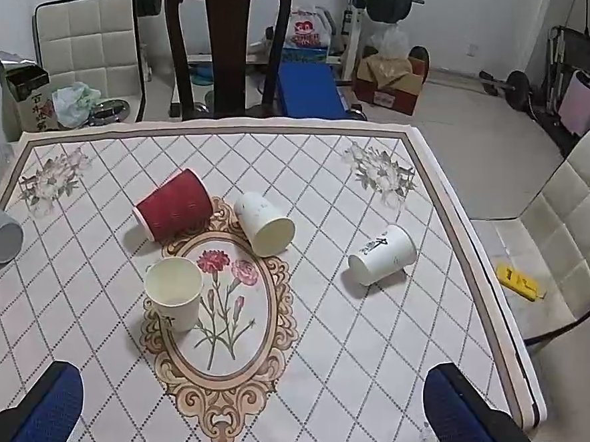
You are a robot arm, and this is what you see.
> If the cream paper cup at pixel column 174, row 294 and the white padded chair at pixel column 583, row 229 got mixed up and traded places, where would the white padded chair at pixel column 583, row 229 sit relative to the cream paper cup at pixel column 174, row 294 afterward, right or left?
left
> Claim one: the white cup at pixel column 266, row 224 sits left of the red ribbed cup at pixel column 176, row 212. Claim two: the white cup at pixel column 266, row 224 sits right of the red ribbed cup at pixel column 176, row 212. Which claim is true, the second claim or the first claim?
the second claim
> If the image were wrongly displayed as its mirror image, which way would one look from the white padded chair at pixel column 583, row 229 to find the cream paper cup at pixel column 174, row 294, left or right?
right
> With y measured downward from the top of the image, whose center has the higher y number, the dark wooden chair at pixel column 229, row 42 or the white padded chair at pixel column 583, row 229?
the white padded chair
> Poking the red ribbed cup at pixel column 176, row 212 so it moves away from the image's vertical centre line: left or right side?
right
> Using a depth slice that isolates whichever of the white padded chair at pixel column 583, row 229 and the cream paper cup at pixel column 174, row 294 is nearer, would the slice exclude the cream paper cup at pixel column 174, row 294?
no
